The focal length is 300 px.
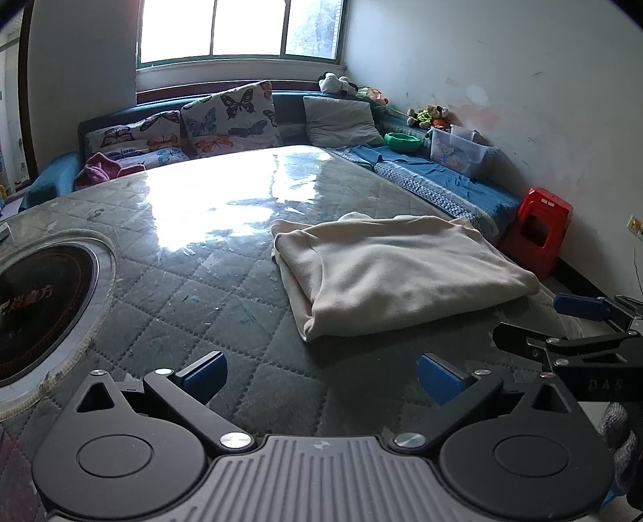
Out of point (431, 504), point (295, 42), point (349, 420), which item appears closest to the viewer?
point (431, 504)

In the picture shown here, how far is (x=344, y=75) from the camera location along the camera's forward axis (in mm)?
2571

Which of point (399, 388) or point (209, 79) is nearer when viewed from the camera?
point (399, 388)

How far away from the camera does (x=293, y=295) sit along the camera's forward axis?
243 mm

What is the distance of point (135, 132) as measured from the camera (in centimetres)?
126.7

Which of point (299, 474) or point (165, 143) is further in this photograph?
point (165, 143)

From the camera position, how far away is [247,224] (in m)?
0.347

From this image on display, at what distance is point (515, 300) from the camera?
29.2cm

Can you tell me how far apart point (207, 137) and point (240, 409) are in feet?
5.828

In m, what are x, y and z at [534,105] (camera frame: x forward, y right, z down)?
(1.253, 1.346, -1.116)

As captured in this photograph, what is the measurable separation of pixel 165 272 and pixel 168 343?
9.1 centimetres

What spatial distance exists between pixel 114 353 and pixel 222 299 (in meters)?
0.106

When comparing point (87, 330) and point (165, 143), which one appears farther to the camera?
point (165, 143)

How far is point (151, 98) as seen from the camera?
4.997ft

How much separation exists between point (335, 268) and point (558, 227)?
1644 mm

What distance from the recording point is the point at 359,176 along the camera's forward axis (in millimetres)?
525

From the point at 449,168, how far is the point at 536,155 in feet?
2.084

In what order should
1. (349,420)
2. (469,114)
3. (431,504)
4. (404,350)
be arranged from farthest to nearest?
(469,114) > (404,350) > (349,420) > (431,504)

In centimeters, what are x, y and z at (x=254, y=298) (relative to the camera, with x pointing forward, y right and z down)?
(25.3, -5.9, 1.5)

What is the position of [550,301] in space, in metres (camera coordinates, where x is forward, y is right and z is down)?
(0.295, 0.292, 0.026)

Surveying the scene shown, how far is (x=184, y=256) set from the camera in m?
0.287

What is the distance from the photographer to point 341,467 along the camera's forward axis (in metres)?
0.053

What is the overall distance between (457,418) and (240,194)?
0.415m
